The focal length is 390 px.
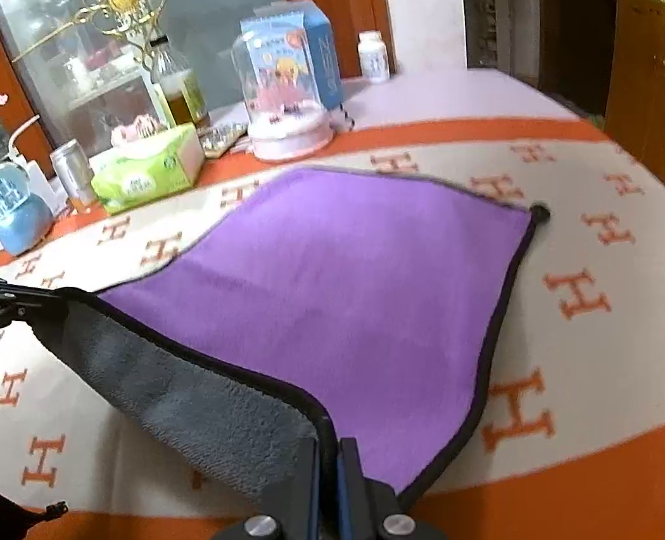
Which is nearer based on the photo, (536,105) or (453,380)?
(453,380)

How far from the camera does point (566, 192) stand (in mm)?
354

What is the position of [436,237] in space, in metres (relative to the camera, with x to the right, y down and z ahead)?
(0.085, -0.029, 0.312)

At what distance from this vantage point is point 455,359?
0.227m

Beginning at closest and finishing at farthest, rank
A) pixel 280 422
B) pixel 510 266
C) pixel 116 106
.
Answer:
1. pixel 280 422
2. pixel 510 266
3. pixel 116 106

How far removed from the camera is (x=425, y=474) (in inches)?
6.64

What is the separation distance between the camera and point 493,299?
25.7cm

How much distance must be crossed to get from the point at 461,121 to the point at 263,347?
16.78 inches

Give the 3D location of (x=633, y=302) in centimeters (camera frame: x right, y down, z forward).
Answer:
(24.0, 1.2, 24.1)

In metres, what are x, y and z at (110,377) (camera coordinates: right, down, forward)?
(-0.122, 0.054, 0.181)

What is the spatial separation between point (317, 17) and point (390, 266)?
1.434ft

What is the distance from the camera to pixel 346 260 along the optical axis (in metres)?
0.308

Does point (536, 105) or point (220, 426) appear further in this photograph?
point (536, 105)

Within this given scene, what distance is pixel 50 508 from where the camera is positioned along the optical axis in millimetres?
180

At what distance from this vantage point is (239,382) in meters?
0.150

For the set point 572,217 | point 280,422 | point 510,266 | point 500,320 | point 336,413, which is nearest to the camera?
point 280,422

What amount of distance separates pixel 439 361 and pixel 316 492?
16.4 centimetres

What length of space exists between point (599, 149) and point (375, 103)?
348 millimetres

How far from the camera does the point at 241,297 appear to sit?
11.63 inches

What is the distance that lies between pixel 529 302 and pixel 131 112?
880 millimetres

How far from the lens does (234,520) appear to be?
0.177 m

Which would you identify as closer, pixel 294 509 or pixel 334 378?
pixel 294 509

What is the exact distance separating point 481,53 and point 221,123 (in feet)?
9.699
